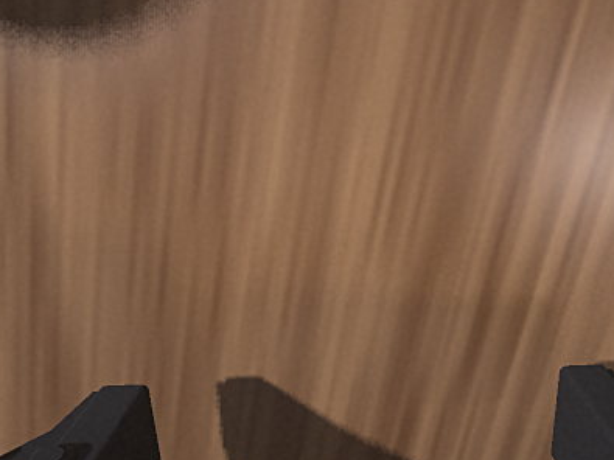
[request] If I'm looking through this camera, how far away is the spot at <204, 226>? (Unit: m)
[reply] approximately 0.118 m
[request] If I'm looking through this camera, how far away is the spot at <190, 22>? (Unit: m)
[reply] approximately 0.105 m
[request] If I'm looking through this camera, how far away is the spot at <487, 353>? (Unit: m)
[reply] approximately 0.119 m
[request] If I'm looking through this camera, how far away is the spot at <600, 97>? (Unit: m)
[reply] approximately 0.099 m
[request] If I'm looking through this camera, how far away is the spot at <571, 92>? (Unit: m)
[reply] approximately 0.099 m
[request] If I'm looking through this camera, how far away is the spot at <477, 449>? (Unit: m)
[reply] approximately 0.127 m
